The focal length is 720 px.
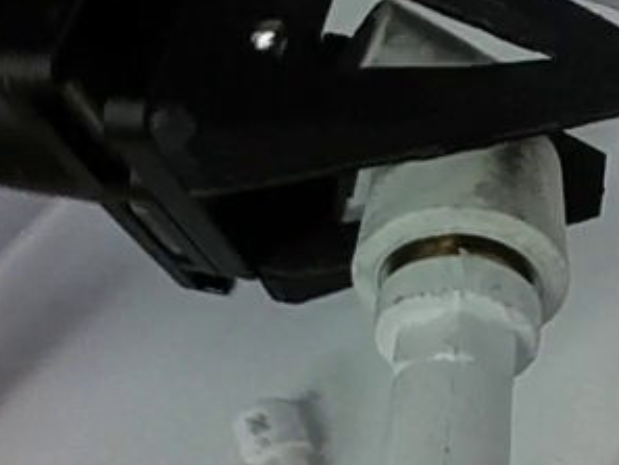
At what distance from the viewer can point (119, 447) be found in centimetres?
49.2

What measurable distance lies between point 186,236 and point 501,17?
0.07 meters

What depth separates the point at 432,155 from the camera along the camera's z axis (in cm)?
11.6

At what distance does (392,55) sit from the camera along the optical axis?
13.8 centimetres

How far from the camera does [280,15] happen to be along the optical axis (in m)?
0.12

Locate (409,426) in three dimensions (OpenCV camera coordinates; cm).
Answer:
(1.3, 2.7, 9.6)

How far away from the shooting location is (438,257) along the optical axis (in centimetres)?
11.5

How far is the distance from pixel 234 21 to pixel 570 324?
327mm

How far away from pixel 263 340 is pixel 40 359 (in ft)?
0.74

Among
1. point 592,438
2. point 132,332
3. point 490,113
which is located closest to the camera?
point 490,113

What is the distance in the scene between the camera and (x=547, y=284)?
11.8cm

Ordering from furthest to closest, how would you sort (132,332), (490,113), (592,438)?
(132,332) → (592,438) → (490,113)

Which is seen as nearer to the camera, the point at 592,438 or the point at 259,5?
the point at 259,5

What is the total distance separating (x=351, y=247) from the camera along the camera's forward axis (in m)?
0.16

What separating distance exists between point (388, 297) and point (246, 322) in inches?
15.46

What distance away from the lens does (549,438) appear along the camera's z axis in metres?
0.35

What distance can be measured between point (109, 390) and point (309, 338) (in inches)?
6.88

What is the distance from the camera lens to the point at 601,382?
357 millimetres

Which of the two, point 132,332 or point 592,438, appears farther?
point 132,332

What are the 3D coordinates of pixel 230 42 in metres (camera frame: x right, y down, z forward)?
(-0.014, -0.031, 0.116)

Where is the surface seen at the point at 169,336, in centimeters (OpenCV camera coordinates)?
(-10.5, 7.7, 53.0)

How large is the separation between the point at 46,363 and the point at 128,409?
0.381 ft
